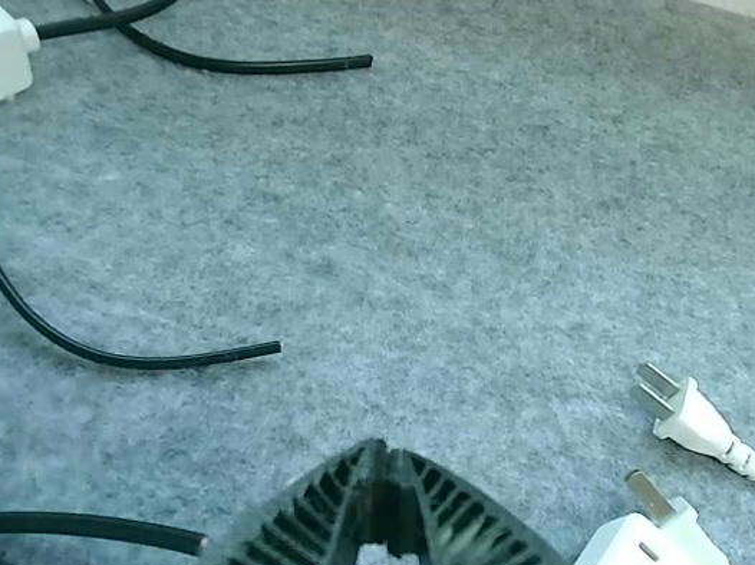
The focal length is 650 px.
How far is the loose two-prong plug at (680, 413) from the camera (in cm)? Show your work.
Real size ≈ 4.6 cm
Edge pixels: (639, 367), (729, 468)
Apparent size = √((729 − 639)² + (468 − 367)²) = 135 px
Distance from the camera = focal length × real size ÷ apparent size = 650 × 4.6 ÷ 135 = 22.1 cm
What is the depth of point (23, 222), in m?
0.209
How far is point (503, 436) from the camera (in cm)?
21.3
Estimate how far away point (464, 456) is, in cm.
20.5
